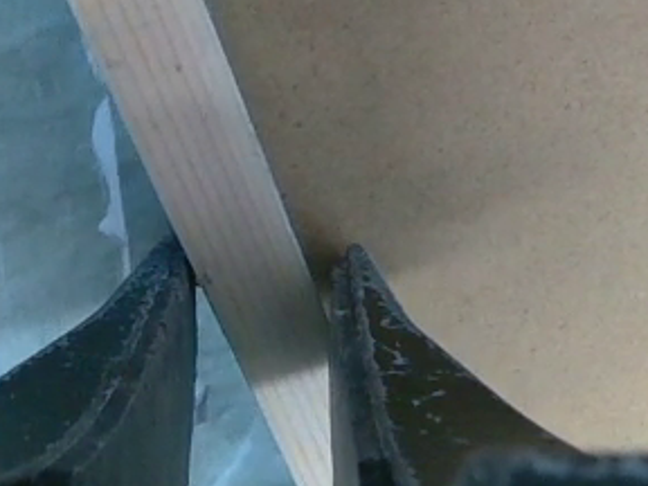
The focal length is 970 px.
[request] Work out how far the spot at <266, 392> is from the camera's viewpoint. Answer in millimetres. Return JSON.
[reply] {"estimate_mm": 90}
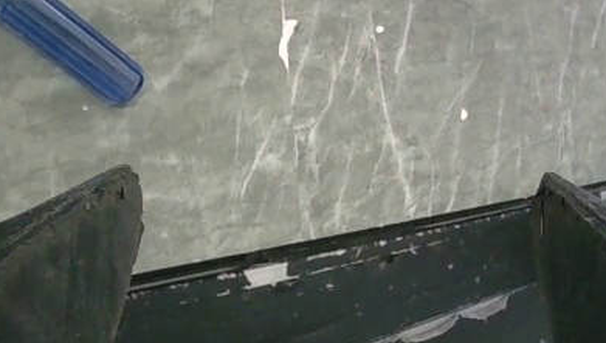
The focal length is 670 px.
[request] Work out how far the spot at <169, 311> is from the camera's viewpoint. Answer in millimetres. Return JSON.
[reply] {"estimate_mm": 349}
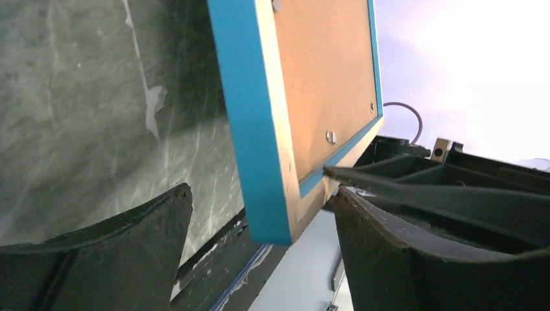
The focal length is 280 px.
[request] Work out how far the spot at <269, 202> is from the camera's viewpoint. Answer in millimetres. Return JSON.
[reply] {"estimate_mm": 119}
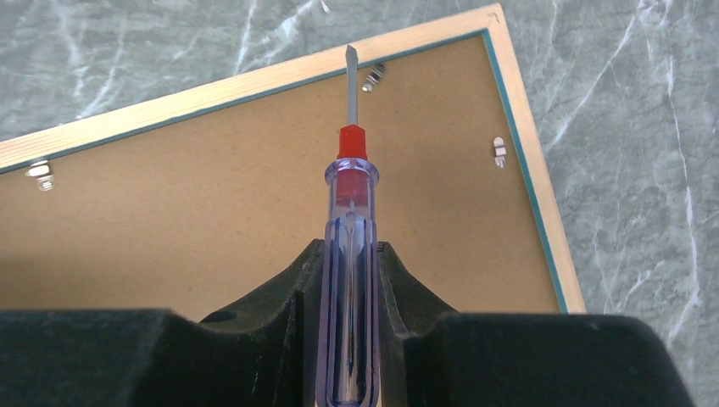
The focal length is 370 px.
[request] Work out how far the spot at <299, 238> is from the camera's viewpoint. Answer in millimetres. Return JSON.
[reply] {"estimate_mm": 265}
